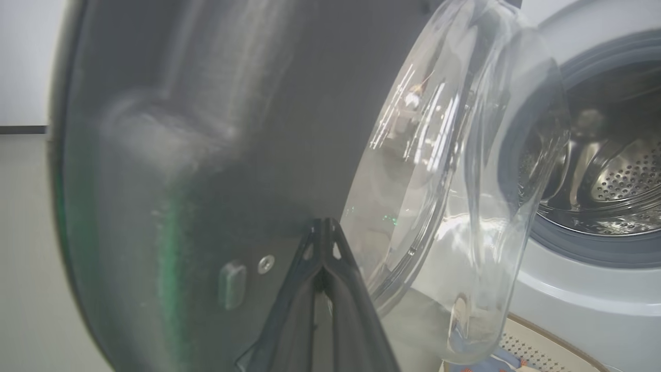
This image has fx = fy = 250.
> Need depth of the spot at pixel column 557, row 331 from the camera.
446 millimetres.
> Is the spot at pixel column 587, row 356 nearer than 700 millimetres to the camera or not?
Yes.
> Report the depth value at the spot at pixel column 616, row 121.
320 millimetres.
